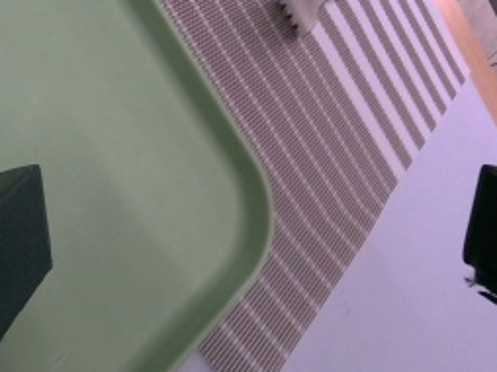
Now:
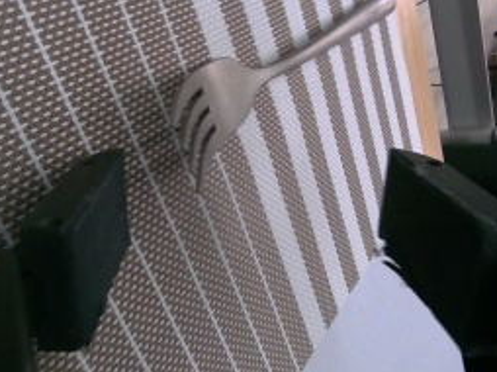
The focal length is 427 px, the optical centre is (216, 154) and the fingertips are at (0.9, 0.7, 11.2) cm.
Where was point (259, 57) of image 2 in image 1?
out of view
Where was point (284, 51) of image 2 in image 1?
out of view
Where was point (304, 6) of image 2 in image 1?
out of view
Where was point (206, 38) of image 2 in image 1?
out of view
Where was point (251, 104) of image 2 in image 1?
[317, 18]
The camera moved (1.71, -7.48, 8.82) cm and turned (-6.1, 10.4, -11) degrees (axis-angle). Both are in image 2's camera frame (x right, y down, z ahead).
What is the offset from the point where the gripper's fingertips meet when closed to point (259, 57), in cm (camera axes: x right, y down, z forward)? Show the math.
Match in image 1: out of view, so can't triangulate
Depth by eye ≈ 14.6 cm
Right of the camera = (x - centre x) · depth / focal length = (259 - 216) · 14.6 / 427 = 1.5 cm
Down from the camera = (y - centre y) · depth / focal length = (57 - 154) · 14.6 / 427 = -3.3 cm
From the fingertips = (right, down, depth) - fingertips = (1.5, -3.3, 14.6) - (0.9, 0.7, 11.2) = (0.6, -4.0, 3.4) cm
Would closing now pinch that exact spot? no
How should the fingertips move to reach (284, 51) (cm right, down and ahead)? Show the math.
Match in image 1: out of view, so can't triangulate
Depth by eye ≈ 15.6 cm
Right of the camera = (x - centre x) · depth / focal length = (284 - 216) · 15.6 / 427 = 2.5 cm
Down from the camera = (y - centre y) · depth / focal length = (51 - 154) · 15.6 / 427 = -3.8 cm
From the fingertips = (right, down, depth) - fingertips = (2.5, -3.8, 15.6) - (0.9, 0.7, 11.2) = (1.6, -4.5, 4.4) cm
Would closing now pinch that exact spot? no
